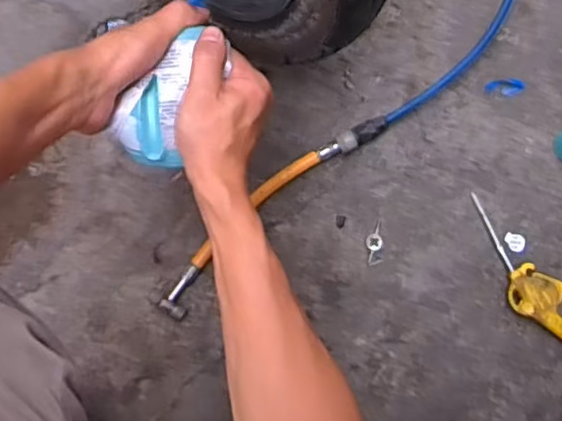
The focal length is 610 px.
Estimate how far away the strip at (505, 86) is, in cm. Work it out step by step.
Opposite edges: (484, 87), (525, 87)
Real size ~ 5.1 cm
Size in the image = 525 - 484 = 41 px
Distance from the camera = focal length * real size / size in the image = 610 * 5.1 / 41 = 75.9 cm
